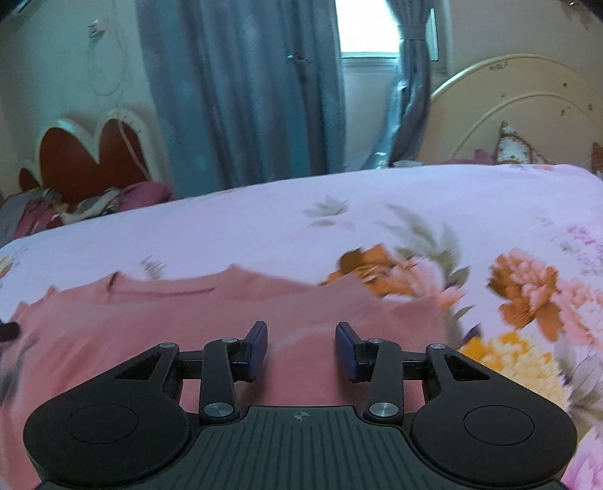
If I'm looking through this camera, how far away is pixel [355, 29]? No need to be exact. The distance from the camera to pixel [355, 29] is 84cm.
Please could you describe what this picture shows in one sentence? A black two-fingered gripper is in front of a pink garment spread on a bed with a floral sheet, with blue-grey curtains and headboards in the background.
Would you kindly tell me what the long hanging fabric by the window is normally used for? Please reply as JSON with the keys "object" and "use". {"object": "curtain", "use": "covering a window to block light and give privacy"}
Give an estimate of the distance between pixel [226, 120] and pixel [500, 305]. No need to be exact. Pixel [500, 305] lies at a distance from pixel [226, 120] of about 117cm.
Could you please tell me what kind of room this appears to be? It appears to be a bedroom.
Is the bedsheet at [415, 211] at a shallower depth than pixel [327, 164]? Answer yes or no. yes
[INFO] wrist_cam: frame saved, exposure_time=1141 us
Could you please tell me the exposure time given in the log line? 1141 us
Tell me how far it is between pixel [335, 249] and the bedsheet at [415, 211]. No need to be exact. The straight-line distance between pixel [335, 249] and the bedsheet at [415, 211] is 12cm.
